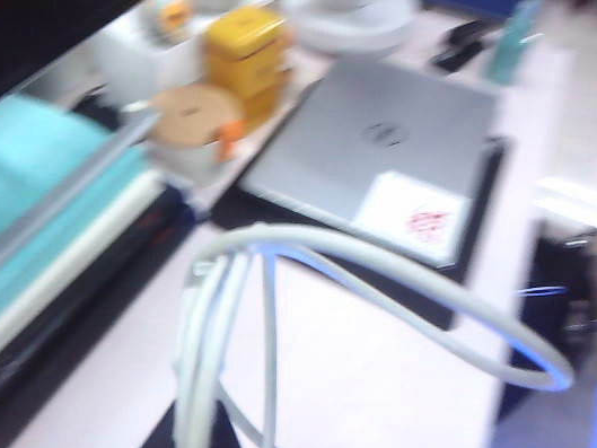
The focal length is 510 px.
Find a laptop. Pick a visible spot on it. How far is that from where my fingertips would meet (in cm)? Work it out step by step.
Where the fingertips would meet: pixel (197, 414), depth: about 9.5 cm
Laptop: pixel (377, 159), depth: about 59.8 cm
Forward = object depth - fingertip depth = 59.8 - 9.5 = 50.3 cm
Right of the fingertips: about 16.1 cm
Down from the fingertips: about -9.6 cm
Straight-line distance = sqrt(forward^2 + right^2 + down^2) = sqrt(50.3^2 + 16.1^2 + (-9.6)^2) = 53.7 cm
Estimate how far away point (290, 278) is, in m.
0.510
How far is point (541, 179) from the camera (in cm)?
60.8
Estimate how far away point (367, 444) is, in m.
0.405
